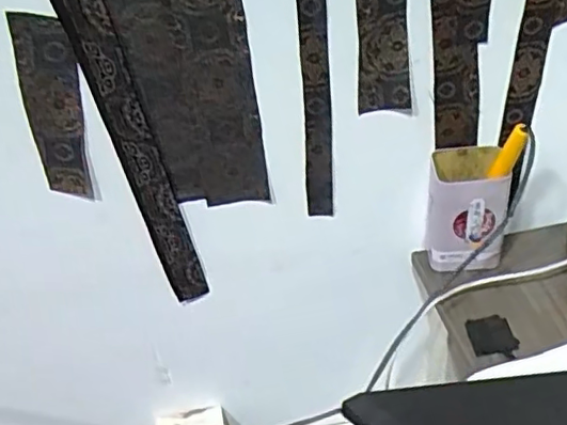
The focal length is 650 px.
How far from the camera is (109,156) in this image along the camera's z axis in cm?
60.4

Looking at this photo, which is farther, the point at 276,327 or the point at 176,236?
the point at 276,327

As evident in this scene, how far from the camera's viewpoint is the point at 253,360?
31.00 inches

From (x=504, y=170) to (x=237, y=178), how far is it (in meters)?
0.255

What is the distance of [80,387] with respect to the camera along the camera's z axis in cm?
78.9

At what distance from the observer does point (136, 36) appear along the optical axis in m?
0.552

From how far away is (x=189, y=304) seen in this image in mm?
735

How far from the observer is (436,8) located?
1.879 feet

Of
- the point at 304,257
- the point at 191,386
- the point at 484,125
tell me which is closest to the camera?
the point at 484,125

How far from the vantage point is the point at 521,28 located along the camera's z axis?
590mm

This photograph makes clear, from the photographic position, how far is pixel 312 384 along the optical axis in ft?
2.670

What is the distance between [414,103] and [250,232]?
215mm

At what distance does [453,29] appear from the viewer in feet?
1.936

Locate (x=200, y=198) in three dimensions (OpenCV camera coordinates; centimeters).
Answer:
(-8.4, -1.5, 65.9)

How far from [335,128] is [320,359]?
0.302 m

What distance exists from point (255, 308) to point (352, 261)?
0.123 m

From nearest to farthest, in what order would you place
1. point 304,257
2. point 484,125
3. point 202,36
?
point 202,36 < point 484,125 < point 304,257

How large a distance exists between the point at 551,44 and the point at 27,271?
568 mm

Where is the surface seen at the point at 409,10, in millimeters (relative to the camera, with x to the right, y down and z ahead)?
(111, -178, 571)

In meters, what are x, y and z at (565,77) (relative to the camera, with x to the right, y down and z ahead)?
(0.277, -0.133, 0.637)

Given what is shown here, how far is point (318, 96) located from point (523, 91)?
0.204 m

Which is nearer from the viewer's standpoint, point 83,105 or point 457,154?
point 83,105
